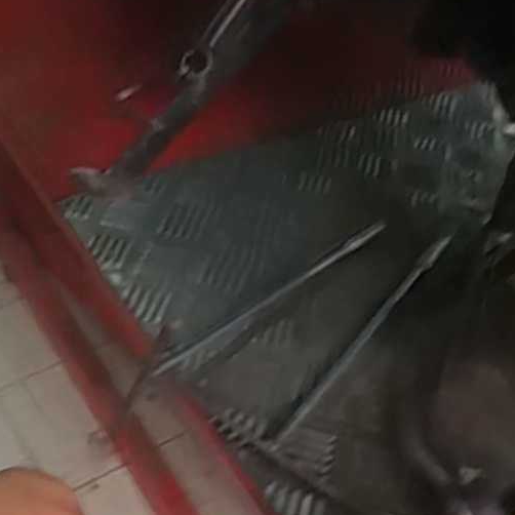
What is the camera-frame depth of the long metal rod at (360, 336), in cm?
58.9
